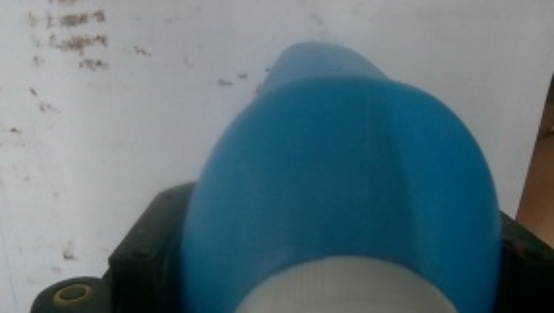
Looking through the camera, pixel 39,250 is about 24.8 cm away.
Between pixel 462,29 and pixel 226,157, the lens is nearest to pixel 226,157.
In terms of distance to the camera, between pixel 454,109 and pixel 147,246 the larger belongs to pixel 454,109.
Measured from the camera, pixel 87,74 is 22.3 cm away.
